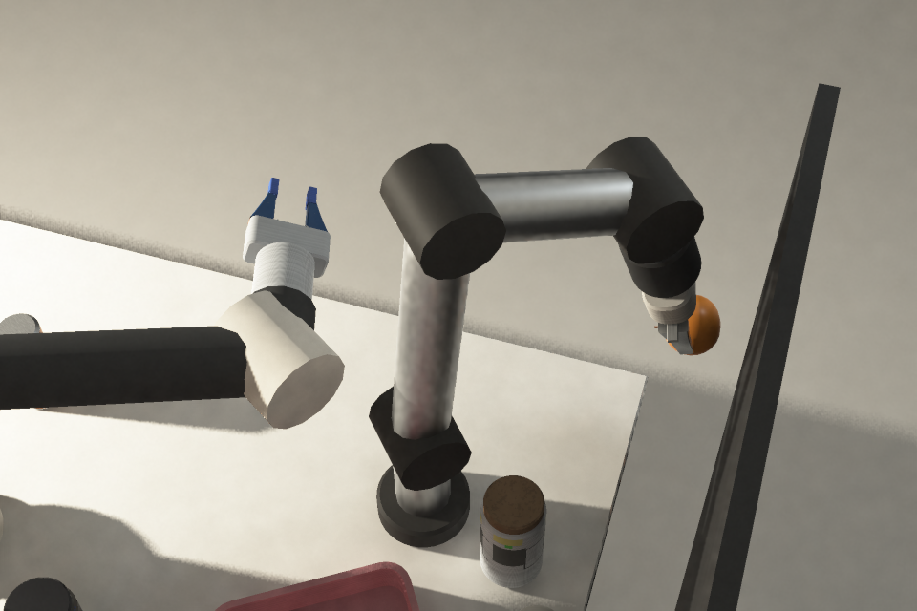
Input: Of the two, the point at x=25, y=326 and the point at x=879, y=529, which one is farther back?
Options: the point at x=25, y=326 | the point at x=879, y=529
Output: the point at x=879, y=529
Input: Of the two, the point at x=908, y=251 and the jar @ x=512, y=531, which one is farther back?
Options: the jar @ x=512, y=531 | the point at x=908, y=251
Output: the point at x=908, y=251
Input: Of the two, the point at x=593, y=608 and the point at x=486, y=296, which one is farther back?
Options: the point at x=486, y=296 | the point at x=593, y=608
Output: the point at x=486, y=296
